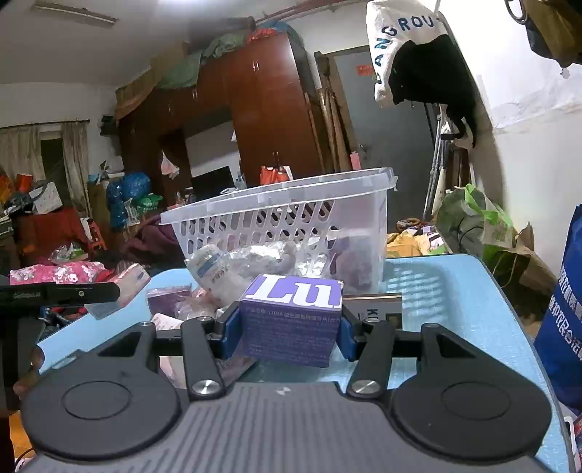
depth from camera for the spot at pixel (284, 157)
244 centimeters.
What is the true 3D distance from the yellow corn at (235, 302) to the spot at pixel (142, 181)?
This image doesn't seem to have a yellow corn in it.
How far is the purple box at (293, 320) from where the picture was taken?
I'd estimate 12 centimeters.
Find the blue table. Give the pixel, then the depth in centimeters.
(455, 291), 24 centimeters
